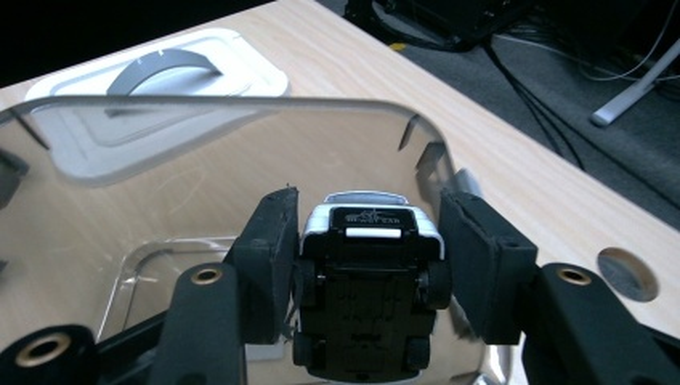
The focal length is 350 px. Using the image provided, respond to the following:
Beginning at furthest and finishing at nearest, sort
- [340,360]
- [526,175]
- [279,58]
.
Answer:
[279,58]
[526,175]
[340,360]

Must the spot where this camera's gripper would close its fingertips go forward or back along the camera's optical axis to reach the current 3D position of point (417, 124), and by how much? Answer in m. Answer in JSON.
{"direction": "forward", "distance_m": 0.081}

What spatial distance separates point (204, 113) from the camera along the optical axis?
19.9 centimetres

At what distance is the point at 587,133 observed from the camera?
135.7cm

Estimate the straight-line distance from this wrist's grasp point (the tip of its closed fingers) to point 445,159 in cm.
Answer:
8.6

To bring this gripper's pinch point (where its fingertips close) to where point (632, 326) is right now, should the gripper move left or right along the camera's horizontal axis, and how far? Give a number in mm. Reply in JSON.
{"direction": "right", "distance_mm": 37}

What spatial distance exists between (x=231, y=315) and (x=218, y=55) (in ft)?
1.411

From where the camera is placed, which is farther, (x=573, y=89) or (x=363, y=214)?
(x=573, y=89)

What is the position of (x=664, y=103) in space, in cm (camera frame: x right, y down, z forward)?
(142.4, -38.9, 151.7)

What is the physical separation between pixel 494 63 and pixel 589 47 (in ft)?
1.254

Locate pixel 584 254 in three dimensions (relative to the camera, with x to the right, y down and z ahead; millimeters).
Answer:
(216, 55, 305)

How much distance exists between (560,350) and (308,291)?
5.4cm

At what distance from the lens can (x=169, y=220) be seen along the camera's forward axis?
29.1 cm

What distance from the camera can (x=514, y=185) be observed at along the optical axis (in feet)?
1.135

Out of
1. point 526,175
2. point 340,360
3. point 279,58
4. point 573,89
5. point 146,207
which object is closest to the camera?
point 340,360

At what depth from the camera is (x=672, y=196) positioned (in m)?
1.203

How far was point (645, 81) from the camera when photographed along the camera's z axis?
1.475 metres

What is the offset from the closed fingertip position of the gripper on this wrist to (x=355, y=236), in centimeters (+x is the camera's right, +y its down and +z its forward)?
(-0.5, 0.4, -2.6)

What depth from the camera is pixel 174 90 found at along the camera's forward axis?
37.6cm

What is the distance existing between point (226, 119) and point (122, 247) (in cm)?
15.4

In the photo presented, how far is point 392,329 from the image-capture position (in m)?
0.091

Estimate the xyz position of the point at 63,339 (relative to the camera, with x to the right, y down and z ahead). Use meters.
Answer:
(-0.043, 0.023, 0.054)

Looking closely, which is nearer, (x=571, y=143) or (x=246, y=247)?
(x=246, y=247)

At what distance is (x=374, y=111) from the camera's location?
0.193 metres

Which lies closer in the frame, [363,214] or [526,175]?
[363,214]

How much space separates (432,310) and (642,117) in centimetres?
186.7

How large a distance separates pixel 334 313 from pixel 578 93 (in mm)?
1816
